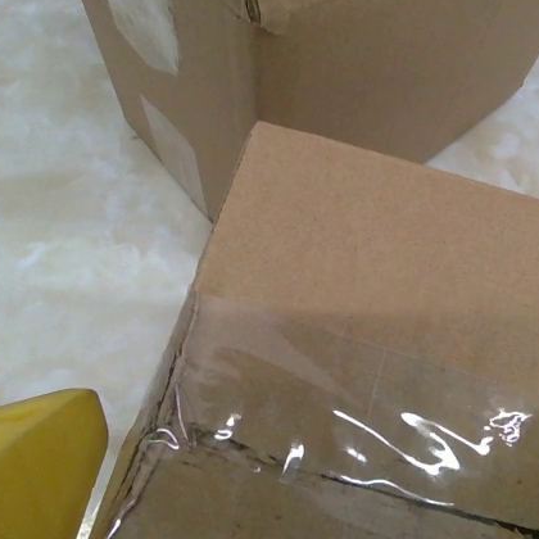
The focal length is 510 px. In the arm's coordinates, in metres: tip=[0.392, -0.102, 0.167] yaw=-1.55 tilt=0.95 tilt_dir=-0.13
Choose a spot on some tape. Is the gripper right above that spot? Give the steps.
Tape: pixel (379, 404)
Going straight down, the gripper lands at: (348, 419)
Error right in the image ≈ 0.002 m
Error up in the image ≈ 0.001 m
Image right, in the arm's axes = (cos(yaw), sin(yaw)) = (cos(-1.55), sin(-1.55)) = (0.021, -1.000)
Image up, in the arm's axes = (-sin(yaw), cos(yaw)) = (1.000, 0.021)
Move = error right × image right + error up × image up = 0.002 × (0.021, -1.000) + 0.001 × (1.000, 0.021) = (0.001, -0.002) m
Target = tip + move = (0.392, -0.102) + (0.001, -0.002) = (0.393, -0.104) m
Length of the move = √(0.001² + (-0.002)²) = 0.002 m
Lined up (within 0.02 m)? 0.002 < 0.02, so yes
